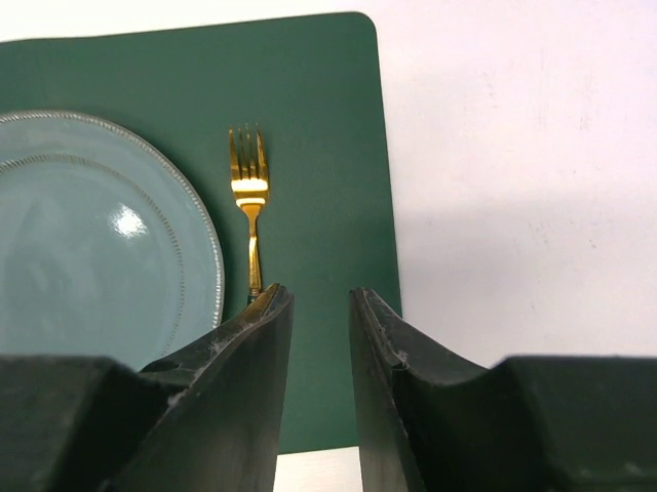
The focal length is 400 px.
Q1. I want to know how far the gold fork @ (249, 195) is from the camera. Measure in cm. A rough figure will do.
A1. 27 centimeters from the camera.

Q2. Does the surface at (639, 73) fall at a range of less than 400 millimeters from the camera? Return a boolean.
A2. true

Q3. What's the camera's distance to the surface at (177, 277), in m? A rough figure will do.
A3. Depth: 0.27 meters.

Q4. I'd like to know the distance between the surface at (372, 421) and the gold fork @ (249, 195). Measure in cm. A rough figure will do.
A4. Estimated: 21 centimeters.

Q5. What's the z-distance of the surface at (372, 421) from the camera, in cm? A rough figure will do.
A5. Estimated at 9 centimeters.

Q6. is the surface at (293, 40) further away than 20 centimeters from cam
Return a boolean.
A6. true

